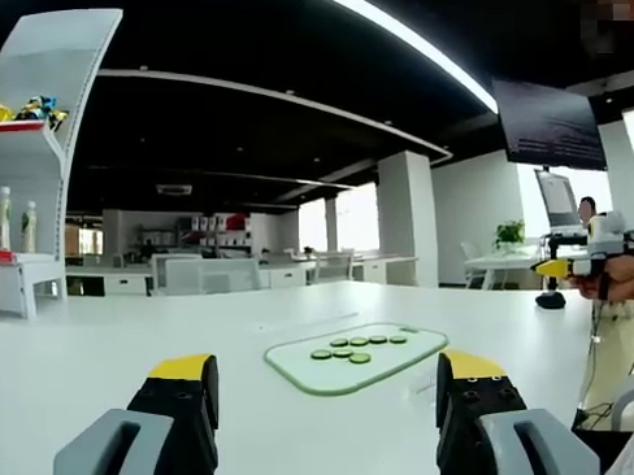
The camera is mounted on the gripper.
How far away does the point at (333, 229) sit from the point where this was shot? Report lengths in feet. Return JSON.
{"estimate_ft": 19.9}
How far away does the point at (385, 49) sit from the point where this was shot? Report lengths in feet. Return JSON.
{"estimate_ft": 7.4}
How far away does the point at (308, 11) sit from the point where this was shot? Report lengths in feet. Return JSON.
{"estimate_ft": 5.8}
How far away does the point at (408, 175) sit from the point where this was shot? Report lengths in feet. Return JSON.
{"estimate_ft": 14.6}
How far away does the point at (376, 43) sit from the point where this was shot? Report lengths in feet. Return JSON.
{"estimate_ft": 7.1}
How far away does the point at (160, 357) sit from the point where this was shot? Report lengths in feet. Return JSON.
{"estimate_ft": 1.2}
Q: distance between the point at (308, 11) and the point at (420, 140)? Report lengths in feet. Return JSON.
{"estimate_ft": 9.6}
